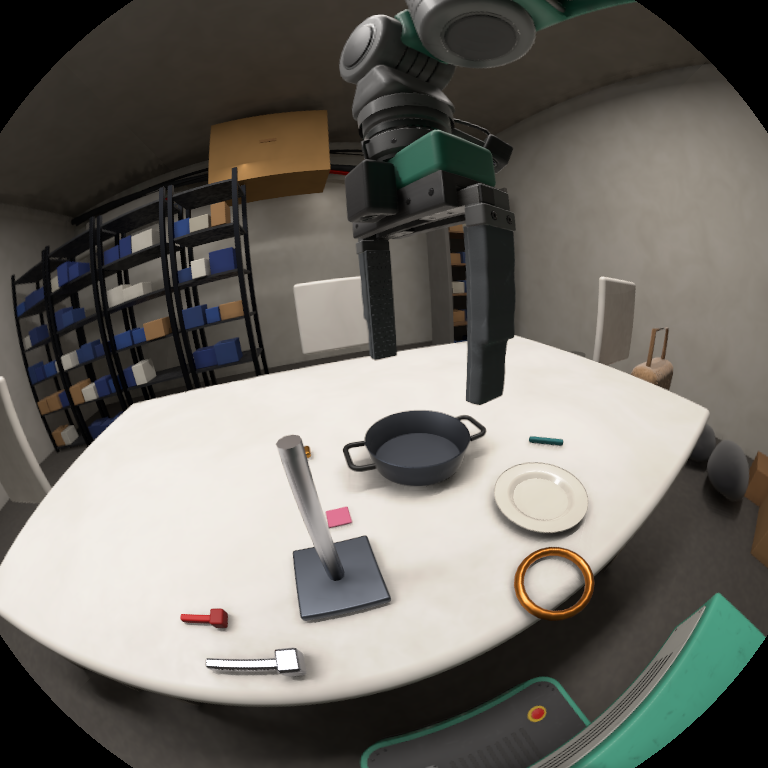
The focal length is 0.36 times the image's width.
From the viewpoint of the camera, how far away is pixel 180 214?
1943 mm

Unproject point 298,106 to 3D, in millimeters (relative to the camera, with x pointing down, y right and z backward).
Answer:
(-3234, -996, -1939)

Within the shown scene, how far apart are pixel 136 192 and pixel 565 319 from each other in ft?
20.568

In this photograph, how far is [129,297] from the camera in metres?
1.710

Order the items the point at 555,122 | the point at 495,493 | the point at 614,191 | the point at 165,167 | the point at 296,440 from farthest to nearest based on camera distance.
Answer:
the point at 165,167 → the point at 555,122 → the point at 614,191 → the point at 495,493 → the point at 296,440

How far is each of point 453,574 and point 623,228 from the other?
326.0cm

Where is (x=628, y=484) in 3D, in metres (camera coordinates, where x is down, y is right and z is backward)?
(0.168, 0.409, -0.312)

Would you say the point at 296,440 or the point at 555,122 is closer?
the point at 296,440

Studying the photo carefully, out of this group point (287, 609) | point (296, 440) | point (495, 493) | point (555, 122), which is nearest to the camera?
point (296, 440)

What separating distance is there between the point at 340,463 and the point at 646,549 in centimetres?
148.0

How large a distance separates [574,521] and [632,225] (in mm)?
3079

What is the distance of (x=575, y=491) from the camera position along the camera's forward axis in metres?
0.322

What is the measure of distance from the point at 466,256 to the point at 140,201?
16.107ft

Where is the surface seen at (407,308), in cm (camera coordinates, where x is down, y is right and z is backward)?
(-121.5, 37.8, -432.5)

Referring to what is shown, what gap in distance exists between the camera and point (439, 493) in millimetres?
390

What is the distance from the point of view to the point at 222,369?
3.733 metres

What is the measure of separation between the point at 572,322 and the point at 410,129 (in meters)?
3.521

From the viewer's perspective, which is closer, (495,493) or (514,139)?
(495,493)

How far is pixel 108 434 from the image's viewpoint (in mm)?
600

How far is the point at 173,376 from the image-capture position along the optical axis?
210.3 centimetres

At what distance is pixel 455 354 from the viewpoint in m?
1.057

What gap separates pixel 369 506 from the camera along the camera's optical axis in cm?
37.8

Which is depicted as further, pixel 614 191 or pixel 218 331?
pixel 218 331
